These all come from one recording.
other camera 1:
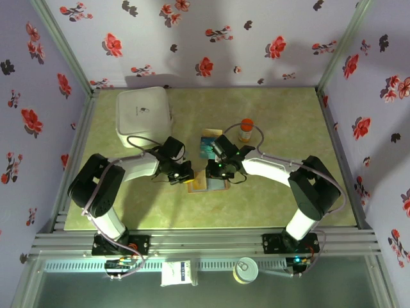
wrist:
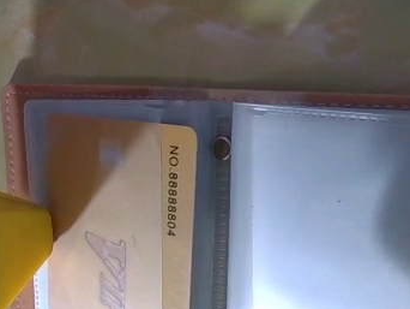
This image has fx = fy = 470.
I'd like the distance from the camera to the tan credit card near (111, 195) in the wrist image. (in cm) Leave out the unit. 13.3
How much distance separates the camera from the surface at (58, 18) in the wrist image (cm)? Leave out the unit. 14.4
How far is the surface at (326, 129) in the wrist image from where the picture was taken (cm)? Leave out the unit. 11.5
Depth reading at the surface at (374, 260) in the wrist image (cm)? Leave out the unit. 11.6
